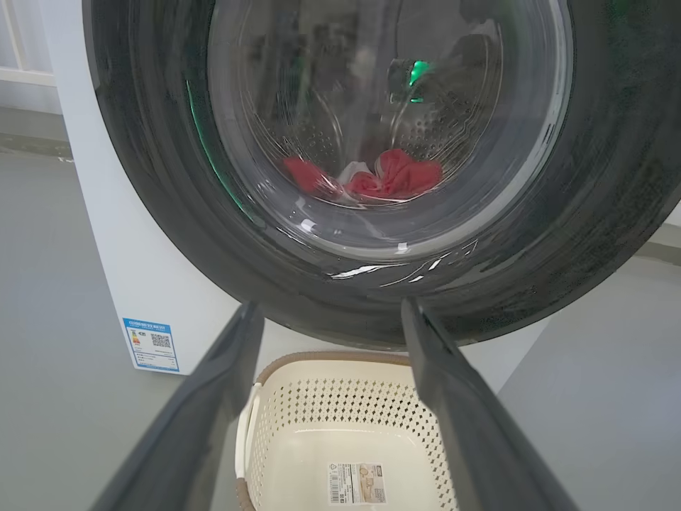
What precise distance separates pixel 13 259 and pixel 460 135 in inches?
33.27

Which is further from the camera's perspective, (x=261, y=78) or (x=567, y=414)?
(x=567, y=414)

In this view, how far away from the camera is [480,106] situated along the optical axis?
0.345m

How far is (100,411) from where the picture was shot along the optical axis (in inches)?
18.78

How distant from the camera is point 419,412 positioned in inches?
19.81

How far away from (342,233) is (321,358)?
177 mm

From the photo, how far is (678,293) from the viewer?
995mm

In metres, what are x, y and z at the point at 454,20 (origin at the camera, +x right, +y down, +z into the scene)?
(0.102, -0.210, 0.299)

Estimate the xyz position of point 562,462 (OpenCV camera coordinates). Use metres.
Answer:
(0.339, 0.317, 0.522)

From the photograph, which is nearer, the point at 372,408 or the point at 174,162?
the point at 174,162

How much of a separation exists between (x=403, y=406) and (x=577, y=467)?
0.944 ft

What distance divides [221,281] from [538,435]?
1.804 feet

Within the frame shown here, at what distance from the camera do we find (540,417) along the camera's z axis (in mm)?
584

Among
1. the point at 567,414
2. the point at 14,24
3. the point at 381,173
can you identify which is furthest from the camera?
the point at 14,24

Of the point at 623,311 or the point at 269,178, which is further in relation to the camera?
the point at 623,311

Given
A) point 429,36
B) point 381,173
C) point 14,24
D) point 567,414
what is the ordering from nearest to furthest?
point 429,36
point 381,173
point 567,414
point 14,24

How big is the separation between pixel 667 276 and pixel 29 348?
163.0cm

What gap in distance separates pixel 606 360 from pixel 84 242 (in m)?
1.149

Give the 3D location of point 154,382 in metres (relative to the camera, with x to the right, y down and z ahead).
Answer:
(-0.281, 0.193, 0.526)

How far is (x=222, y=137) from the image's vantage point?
331mm

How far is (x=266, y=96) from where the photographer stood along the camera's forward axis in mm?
350

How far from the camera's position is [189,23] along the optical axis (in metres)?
0.269

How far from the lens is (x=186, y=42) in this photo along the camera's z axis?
0.278 meters
